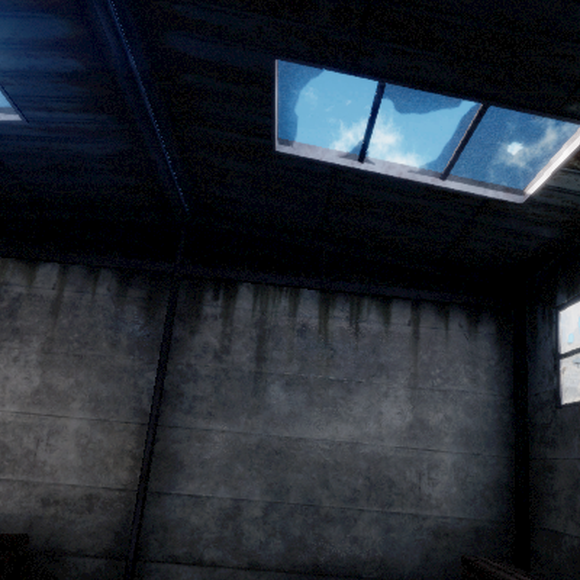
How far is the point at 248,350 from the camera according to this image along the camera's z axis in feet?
33.5

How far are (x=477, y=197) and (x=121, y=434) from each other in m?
8.34

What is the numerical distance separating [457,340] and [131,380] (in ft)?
24.0

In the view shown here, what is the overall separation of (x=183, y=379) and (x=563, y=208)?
7.99m

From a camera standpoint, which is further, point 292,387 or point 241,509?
point 292,387

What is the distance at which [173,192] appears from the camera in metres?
9.96

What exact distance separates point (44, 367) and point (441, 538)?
914 centimetres

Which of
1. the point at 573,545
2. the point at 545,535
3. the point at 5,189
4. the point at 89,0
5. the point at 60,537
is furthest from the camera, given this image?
the point at 5,189

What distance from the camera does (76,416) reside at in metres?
9.63

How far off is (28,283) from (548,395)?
1139 centimetres

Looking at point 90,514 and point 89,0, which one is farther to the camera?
point 90,514

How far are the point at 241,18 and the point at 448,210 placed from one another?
480 cm

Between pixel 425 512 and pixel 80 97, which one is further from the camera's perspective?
pixel 425 512

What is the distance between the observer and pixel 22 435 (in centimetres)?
947

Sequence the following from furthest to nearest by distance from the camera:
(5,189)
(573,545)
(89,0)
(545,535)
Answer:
(5,189)
(545,535)
(573,545)
(89,0)

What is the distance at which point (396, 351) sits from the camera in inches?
405

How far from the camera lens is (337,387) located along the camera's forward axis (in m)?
9.96

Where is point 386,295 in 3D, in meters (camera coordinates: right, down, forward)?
(2.21, 0.19, 10.59)

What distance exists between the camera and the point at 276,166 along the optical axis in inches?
347

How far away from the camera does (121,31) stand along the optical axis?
6.85 metres

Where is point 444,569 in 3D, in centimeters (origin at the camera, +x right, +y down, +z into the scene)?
(316, 573, 865)

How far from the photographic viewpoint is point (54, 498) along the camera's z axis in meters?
9.03

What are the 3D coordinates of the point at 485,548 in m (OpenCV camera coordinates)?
(4.06, 5.39, 8.80)
